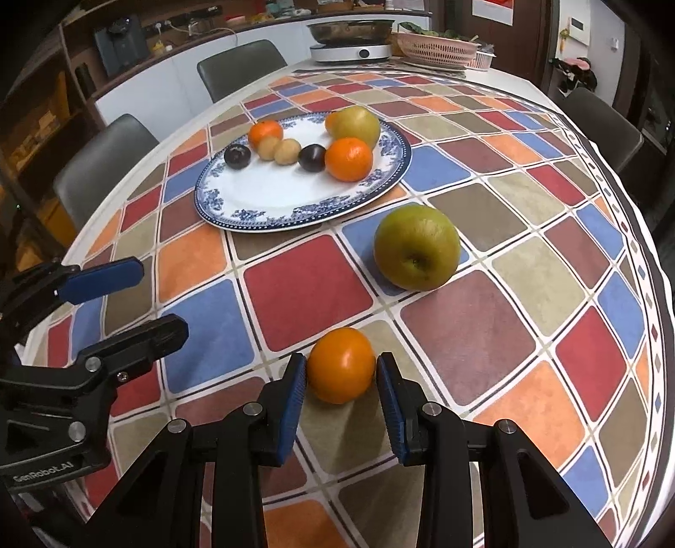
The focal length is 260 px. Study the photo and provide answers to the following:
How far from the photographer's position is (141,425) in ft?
0.397

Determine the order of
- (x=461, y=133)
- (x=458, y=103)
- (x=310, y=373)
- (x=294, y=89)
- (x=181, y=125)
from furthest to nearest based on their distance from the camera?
(x=181, y=125) > (x=294, y=89) > (x=458, y=103) > (x=461, y=133) > (x=310, y=373)

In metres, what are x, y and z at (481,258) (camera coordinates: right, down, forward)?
(0.097, -0.022, 0.161)

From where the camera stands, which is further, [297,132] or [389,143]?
[297,132]

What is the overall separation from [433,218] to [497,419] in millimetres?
113

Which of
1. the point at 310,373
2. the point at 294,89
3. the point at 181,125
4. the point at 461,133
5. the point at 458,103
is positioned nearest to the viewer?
the point at 310,373

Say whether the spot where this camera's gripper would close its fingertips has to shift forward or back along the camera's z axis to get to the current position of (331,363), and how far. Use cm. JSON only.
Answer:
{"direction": "back", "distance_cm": 2.0}

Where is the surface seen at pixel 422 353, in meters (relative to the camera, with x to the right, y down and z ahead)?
(0.044, 0.034, 0.134)

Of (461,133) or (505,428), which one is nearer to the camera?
(505,428)

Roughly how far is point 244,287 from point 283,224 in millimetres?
51

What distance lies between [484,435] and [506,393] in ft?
0.216

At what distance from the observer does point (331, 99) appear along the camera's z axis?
0.346 meters

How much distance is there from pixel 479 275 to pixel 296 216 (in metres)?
0.133

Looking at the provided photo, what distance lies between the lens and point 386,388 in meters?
0.096

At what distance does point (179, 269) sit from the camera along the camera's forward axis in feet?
0.605

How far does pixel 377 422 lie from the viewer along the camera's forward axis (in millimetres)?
118

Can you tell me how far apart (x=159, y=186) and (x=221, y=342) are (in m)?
0.275

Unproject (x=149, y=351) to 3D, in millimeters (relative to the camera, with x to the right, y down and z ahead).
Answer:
(-76, 24, 81)

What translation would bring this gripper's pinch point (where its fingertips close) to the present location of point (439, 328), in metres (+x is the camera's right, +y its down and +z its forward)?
(0.055, -0.015, 0.011)

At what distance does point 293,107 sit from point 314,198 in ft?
0.898

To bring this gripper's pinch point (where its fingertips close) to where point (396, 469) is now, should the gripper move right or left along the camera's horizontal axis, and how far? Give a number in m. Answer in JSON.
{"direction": "right", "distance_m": 0.026}

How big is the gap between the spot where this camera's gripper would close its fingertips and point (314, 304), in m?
0.042

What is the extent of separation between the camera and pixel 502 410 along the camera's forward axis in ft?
0.365

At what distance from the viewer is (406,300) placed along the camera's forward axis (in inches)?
5.93

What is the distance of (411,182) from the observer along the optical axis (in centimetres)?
20.6

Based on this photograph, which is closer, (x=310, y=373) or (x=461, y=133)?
(x=310, y=373)

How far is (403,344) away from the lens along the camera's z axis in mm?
138
